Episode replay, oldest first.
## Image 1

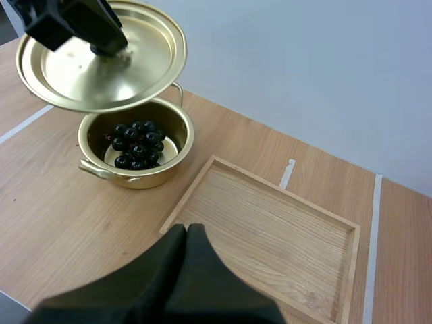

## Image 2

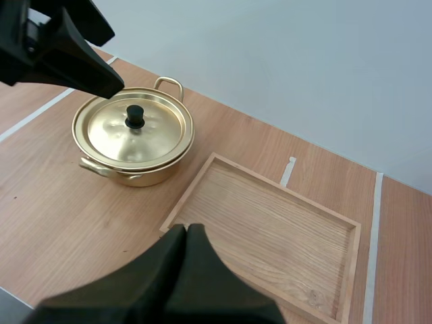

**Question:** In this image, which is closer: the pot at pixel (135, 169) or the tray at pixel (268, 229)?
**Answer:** the pot

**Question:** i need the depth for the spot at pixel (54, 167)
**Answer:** 40.4 centimeters

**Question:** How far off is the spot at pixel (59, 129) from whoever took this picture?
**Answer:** 44.9 centimeters

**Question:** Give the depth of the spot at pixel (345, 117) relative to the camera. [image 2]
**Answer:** 44.7 centimeters

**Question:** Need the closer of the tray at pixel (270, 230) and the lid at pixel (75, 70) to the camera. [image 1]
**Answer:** the lid

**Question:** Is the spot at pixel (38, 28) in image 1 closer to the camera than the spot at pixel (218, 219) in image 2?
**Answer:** yes

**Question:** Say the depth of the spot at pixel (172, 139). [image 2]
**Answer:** 38.1 centimeters

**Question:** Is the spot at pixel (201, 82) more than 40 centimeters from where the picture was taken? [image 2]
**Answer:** yes

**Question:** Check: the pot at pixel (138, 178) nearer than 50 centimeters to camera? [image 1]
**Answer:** yes

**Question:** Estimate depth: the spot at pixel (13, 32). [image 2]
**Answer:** 14.2 centimeters

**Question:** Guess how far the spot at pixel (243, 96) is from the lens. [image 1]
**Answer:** 51.0 centimeters

